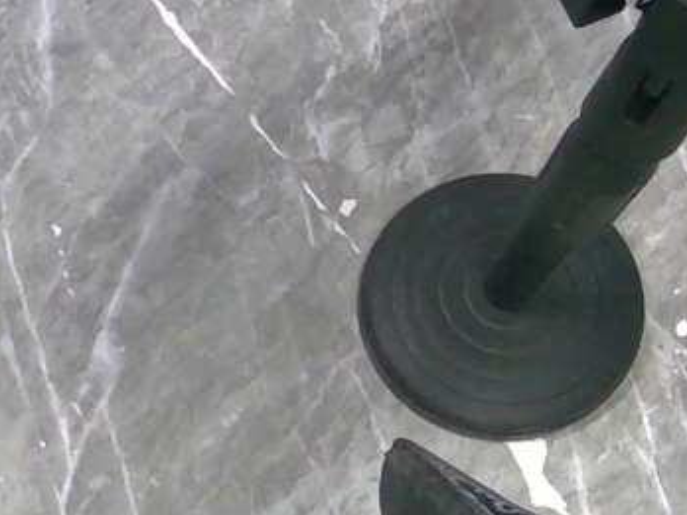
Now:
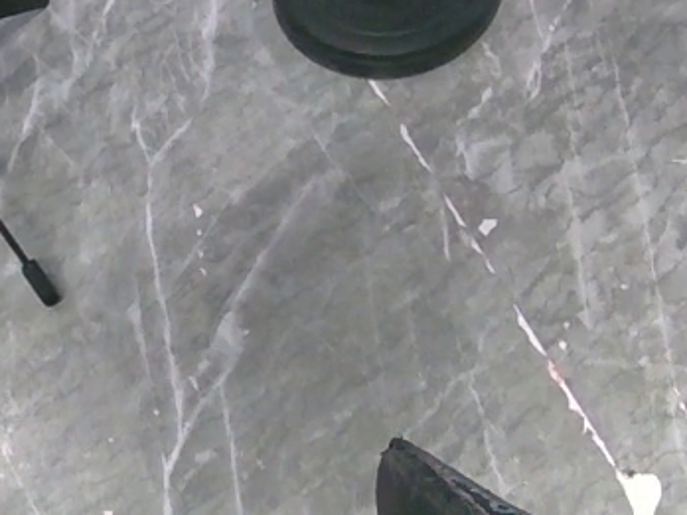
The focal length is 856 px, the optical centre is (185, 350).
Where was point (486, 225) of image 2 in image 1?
[346, 206]
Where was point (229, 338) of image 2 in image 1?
[107, 357]
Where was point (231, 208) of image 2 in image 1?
[91, 222]
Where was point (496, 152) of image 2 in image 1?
[347, 131]
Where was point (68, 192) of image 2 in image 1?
out of view
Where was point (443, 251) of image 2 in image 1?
[307, 238]
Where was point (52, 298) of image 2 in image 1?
out of view
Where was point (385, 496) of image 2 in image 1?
on the gripper
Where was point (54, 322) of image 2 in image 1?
out of view
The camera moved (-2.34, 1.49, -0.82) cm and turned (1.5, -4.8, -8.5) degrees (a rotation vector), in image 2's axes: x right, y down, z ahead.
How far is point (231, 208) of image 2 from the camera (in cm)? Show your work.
In image 1: (91, 222)
Lens distortion: small
Corrected for the turn = (91, 222) rotated by (-1.5, 4.8, 8.5) degrees = (181, 238)
Parallax in x = 181 - 231 = -50 px
Pixels from centre = 181 - 185 = -4 px
Depth = (focal length × move right - pixels from centre × move ahead) / parallax = (856 × (-2.34) - (-4) × (-0.82)) / (-50) = (-2003.04 - 3.28) / (-50) = -2006.32 / (-50) = 40.1 cm
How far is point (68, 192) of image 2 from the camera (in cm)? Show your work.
In image 1: out of view, so can't triangulate
Depth ≈ 41.1 cm
